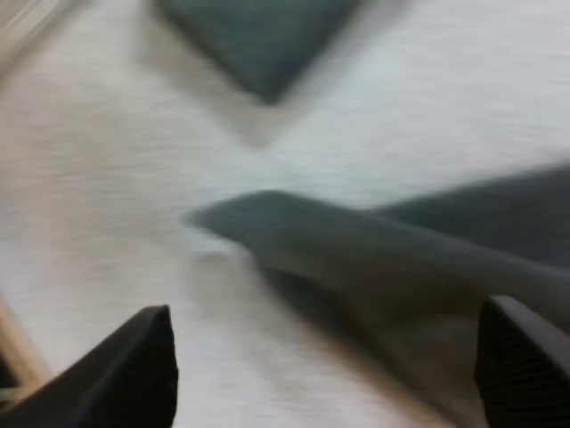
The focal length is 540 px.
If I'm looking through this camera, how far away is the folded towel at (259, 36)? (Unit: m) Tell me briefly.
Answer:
Looks like 0.338 m.
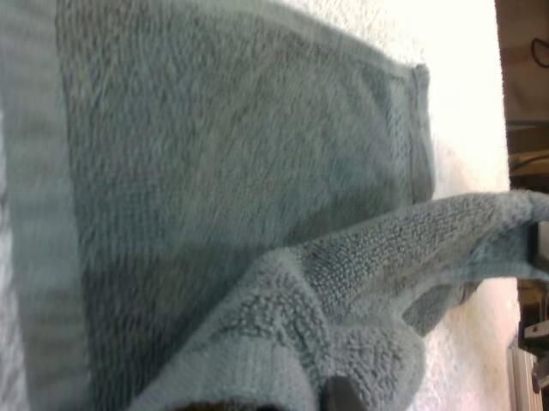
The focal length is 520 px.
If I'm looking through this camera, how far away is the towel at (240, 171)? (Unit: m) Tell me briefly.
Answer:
Looks like 0.122 m.
